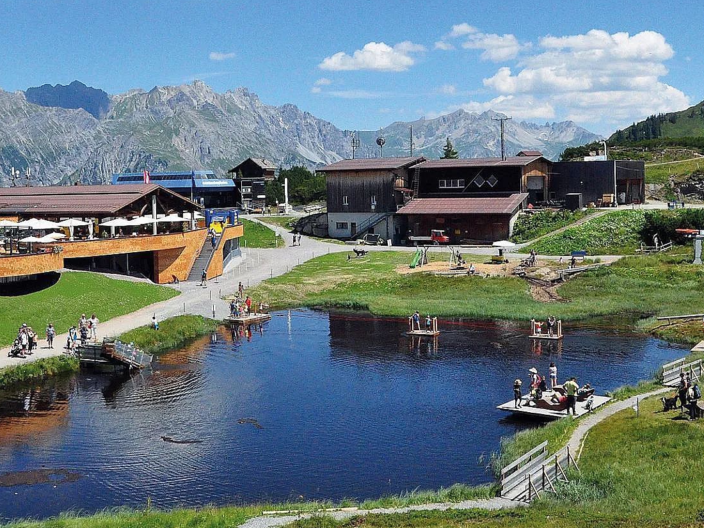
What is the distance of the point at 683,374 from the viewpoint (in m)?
37.3

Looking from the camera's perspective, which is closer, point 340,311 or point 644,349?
point 644,349

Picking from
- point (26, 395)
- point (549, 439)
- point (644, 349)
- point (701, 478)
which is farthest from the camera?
point (644, 349)

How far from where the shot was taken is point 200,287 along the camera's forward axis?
7595 cm

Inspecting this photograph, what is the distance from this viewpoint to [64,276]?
6403 centimetres

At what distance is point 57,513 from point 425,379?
76.9 ft

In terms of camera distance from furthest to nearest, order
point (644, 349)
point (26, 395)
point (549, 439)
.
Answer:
point (644, 349)
point (26, 395)
point (549, 439)

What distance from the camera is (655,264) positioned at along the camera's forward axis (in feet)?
258

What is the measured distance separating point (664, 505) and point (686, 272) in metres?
55.4

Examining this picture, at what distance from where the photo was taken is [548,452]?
3175 centimetres

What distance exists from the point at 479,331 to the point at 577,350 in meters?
8.78

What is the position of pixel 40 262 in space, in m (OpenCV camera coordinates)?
(-23.27, -0.14, 59.72)

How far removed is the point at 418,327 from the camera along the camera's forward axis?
2353 inches

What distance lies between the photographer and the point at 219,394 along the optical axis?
143 ft

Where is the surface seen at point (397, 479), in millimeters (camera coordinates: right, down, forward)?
(1695, 8168, 30841)

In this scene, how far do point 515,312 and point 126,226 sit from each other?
3672 centimetres

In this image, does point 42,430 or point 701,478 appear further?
point 42,430

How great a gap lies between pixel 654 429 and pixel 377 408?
14119 millimetres

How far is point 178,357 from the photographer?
52.8 metres

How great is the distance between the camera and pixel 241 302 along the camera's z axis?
68.2 metres

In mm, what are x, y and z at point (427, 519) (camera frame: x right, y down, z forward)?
(2206, 7528, 24054)

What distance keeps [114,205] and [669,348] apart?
50543 millimetres

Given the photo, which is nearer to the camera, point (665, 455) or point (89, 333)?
point (665, 455)
